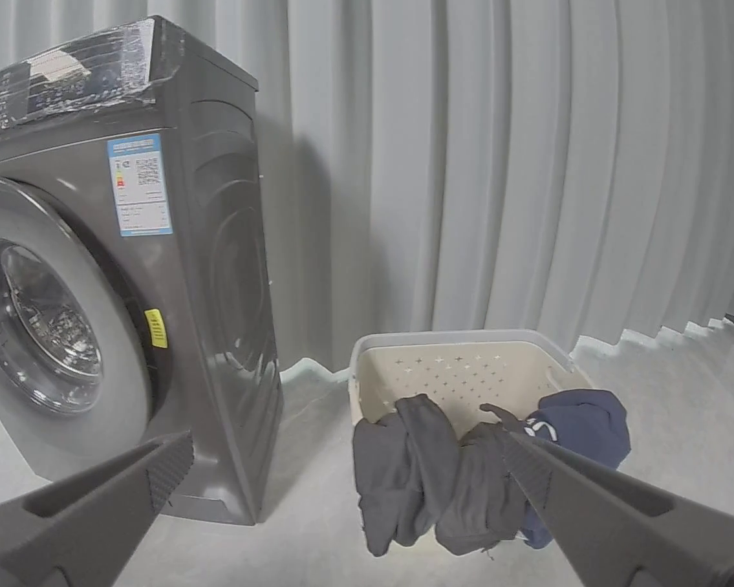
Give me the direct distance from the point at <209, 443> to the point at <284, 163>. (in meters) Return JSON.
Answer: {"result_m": 0.676}
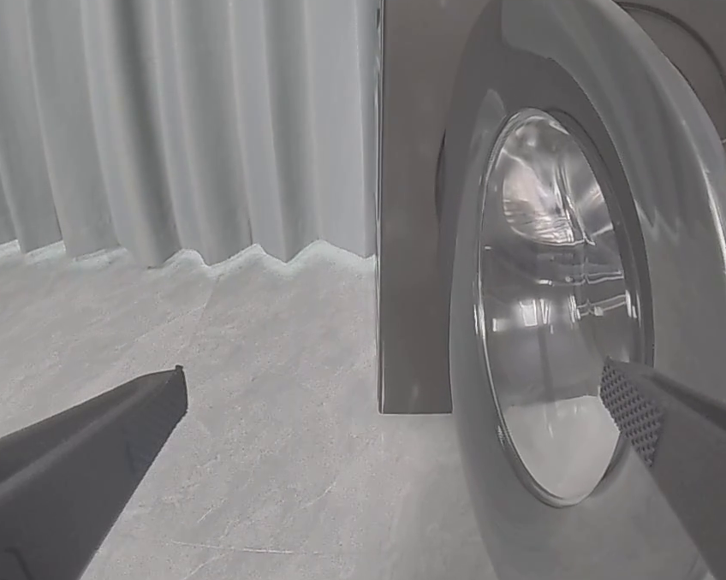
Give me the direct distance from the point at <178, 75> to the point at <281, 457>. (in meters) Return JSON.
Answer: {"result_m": 0.814}
